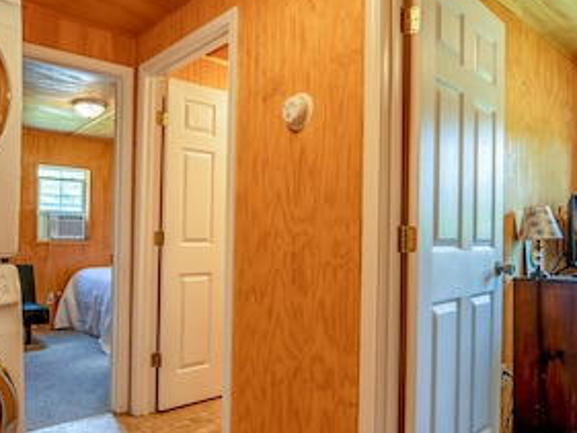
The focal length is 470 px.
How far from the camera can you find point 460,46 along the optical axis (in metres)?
1.87

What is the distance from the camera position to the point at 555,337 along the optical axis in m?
2.52

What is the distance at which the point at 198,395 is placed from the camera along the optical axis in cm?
280

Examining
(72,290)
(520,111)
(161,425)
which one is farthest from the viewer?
(72,290)

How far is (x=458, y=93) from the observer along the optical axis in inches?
71.9

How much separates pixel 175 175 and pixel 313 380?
5.18 ft

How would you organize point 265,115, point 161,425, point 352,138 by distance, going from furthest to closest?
point 161,425 > point 265,115 > point 352,138

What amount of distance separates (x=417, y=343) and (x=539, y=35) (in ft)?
8.28

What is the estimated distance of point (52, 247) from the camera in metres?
5.45

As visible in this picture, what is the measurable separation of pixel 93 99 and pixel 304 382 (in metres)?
3.62

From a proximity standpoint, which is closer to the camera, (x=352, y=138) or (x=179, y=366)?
(x=352, y=138)

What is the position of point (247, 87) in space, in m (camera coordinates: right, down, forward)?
(-0.19, -0.51, 1.94)

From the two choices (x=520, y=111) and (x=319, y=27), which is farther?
(x=520, y=111)

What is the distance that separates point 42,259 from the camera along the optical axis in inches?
212

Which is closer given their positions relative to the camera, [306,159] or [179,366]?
[306,159]

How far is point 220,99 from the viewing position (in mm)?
3008

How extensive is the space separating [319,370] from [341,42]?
110 centimetres

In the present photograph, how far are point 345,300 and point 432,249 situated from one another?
337 mm

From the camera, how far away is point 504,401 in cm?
257

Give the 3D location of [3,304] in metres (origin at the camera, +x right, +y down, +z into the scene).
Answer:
(-0.80, 0.25, 1.20)

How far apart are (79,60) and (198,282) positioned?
142 cm

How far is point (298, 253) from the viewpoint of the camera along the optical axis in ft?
5.58

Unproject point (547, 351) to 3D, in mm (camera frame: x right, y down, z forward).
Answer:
(1301, 716, 2550)
